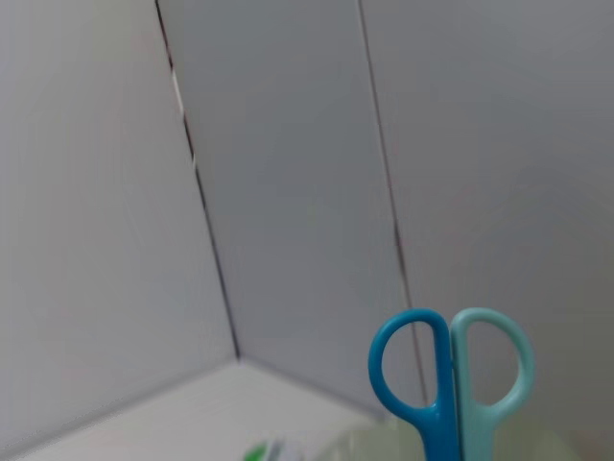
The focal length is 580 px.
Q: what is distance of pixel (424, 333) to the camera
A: ~550mm
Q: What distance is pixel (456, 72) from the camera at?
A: ~437mm
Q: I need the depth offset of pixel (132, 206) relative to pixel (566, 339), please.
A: ~376mm
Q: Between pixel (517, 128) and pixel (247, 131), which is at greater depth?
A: pixel (247, 131)
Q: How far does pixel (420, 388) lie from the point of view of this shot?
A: ~576mm
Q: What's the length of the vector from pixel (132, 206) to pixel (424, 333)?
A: ~454mm
